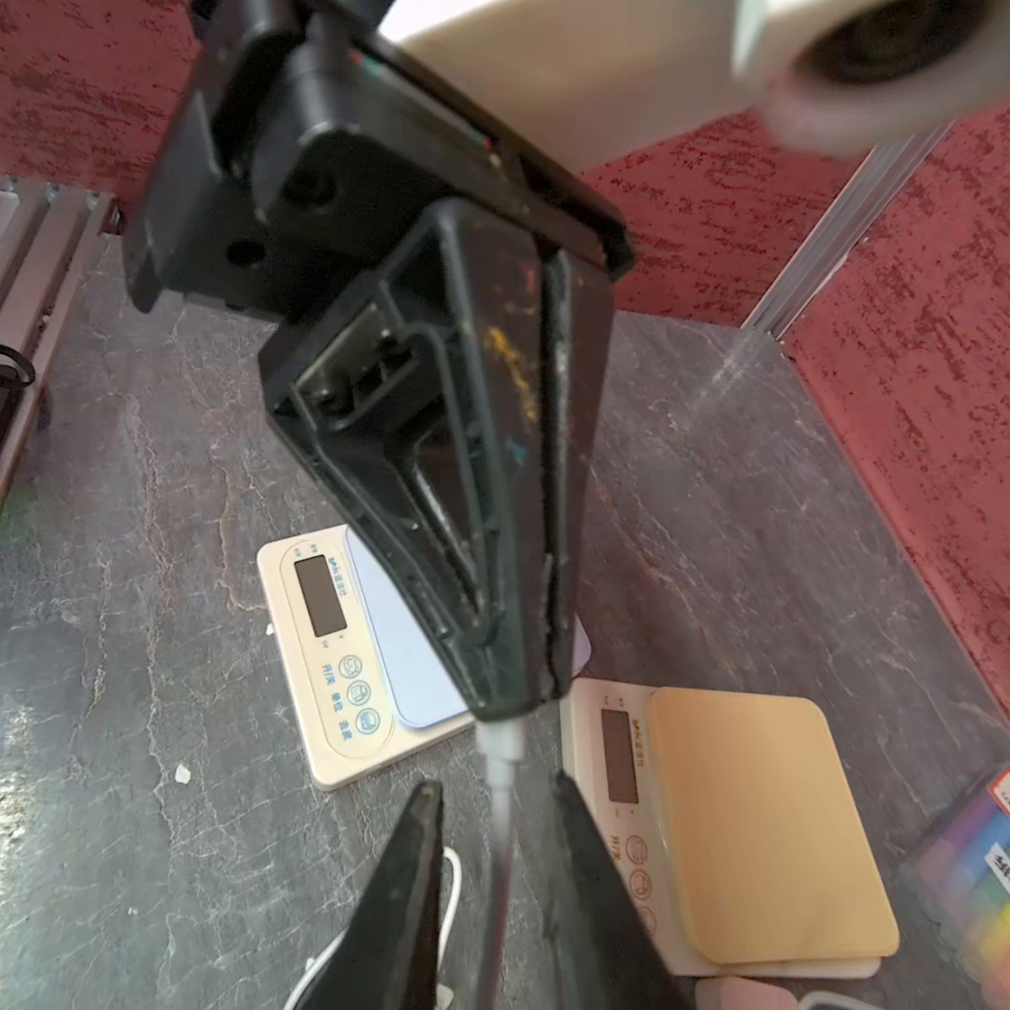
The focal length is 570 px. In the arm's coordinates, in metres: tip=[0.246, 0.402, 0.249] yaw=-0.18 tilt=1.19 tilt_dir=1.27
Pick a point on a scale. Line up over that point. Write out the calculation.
Scale: at (378, 703)
Going straight down, the gripper lands at: (345, 940)
Offset right in the image ≈ 0.000 m
Offset up in the image ≈ 0.097 m
Image right, in the arm's axes = (cos(yaw), sin(yaw)) = (cos(-0.18), sin(-0.18)) = (0.984, -0.179)
Image up, in the arm's axes = (-sin(yaw), cos(yaw)) = (0.179, 0.984)
Move = offset right · image right + offset up · image up = 0.000 · (0.984, -0.179) + 0.097 · (0.179, 0.984) = (0.017, 0.095) m
Goal = tip + move = (0.246, 0.402) + (0.017, 0.095) = (0.263, 0.497) m
Length of the move = √(0.017² + 0.095²) = 0.097 m
Lined up already (within 0.02 m)? 0.097 ≥ 0.02, so no
